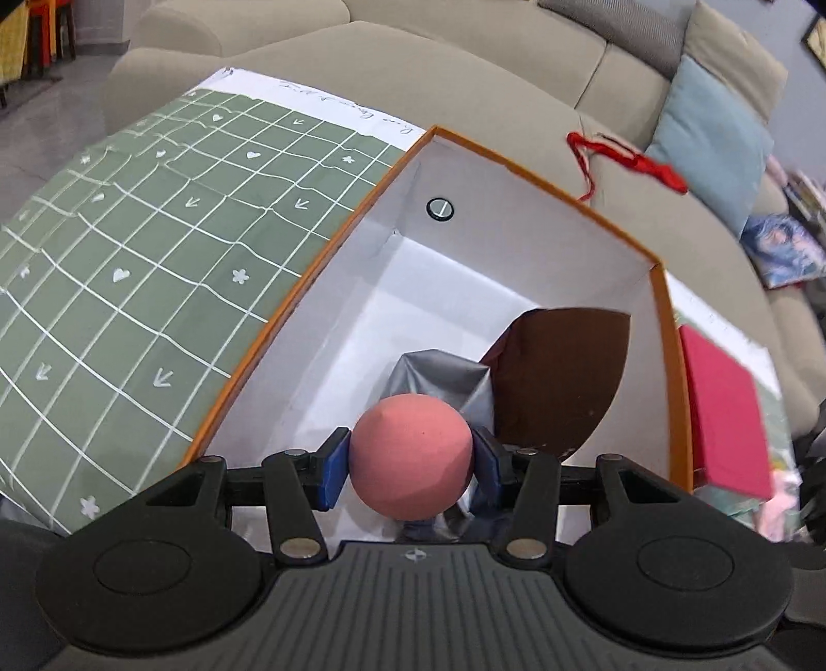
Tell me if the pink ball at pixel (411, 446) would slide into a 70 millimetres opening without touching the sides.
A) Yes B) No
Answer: A
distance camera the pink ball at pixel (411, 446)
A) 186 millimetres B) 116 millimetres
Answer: B
